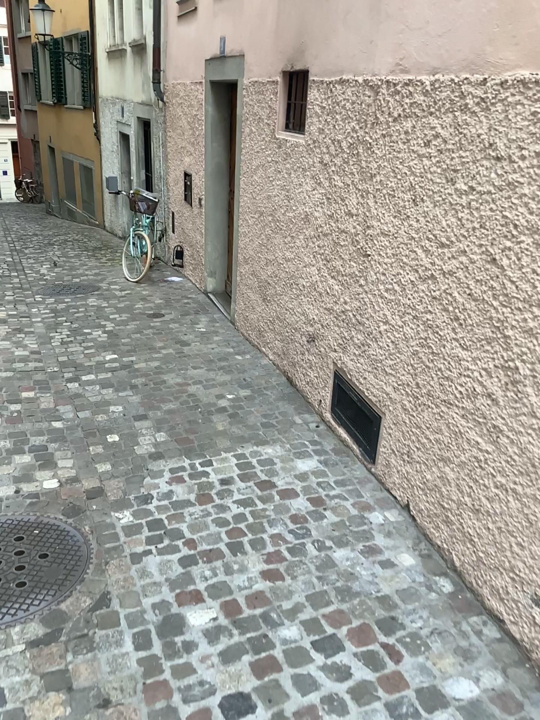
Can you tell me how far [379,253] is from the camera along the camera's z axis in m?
2.85

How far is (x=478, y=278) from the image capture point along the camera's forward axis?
2.13m

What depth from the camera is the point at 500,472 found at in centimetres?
207

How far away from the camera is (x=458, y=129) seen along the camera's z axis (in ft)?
7.19

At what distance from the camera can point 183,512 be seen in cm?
272

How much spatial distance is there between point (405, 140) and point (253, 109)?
7.03ft

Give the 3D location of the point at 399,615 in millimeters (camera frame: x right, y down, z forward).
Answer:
(469, 949, 2146)

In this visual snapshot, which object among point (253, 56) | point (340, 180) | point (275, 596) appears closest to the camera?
point (275, 596)

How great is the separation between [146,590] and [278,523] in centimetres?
68

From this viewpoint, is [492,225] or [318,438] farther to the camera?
[318,438]

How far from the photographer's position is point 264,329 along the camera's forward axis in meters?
4.68

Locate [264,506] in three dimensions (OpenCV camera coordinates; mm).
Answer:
(-21, 718, 2779)

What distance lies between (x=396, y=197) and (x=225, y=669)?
6.55 ft

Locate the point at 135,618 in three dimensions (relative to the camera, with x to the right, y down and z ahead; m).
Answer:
(-0.47, 0.93, 2.08)

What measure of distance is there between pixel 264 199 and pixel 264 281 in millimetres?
609

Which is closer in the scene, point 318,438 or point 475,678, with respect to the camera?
point 475,678

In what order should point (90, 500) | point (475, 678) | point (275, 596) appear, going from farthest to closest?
point (90, 500) > point (275, 596) > point (475, 678)

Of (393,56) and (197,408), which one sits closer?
(393,56)

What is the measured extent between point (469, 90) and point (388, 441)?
1578mm

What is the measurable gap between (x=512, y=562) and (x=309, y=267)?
219 cm

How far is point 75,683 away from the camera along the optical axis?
1.80 metres

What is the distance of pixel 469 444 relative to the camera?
2234 mm

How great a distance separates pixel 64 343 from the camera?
493 centimetres
